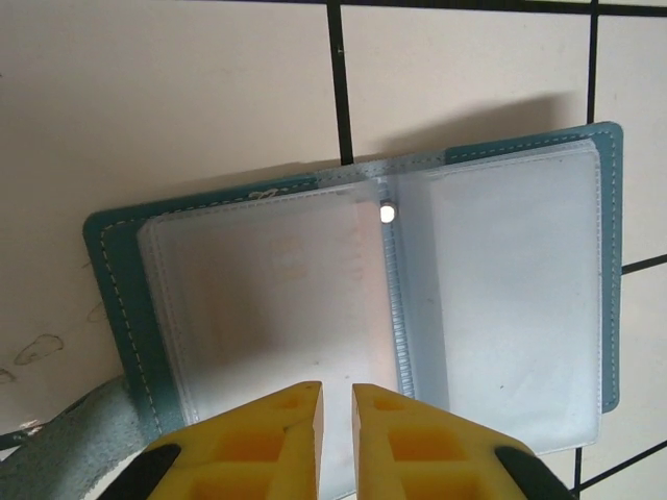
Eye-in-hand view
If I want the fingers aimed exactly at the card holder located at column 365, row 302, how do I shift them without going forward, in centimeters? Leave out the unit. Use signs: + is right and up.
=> [+0.8, +0.6]
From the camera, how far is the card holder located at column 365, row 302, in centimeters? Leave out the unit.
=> 11.9
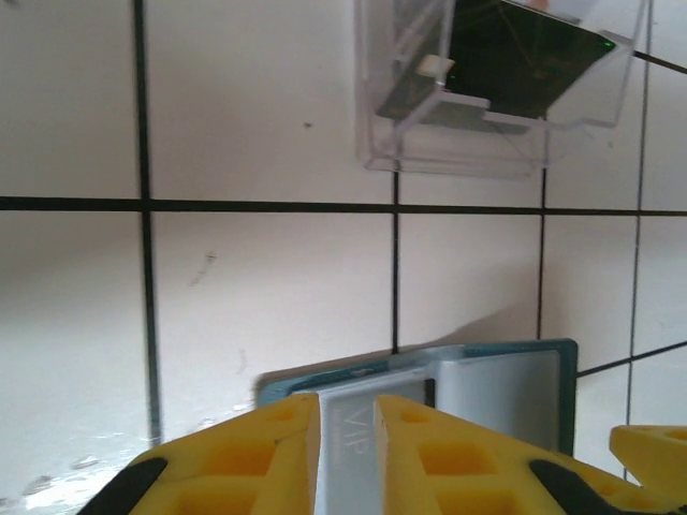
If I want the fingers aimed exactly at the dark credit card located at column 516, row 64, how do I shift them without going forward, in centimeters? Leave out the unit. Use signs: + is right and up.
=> [+6.6, +6.7]
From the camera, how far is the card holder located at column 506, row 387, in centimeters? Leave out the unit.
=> 20.0
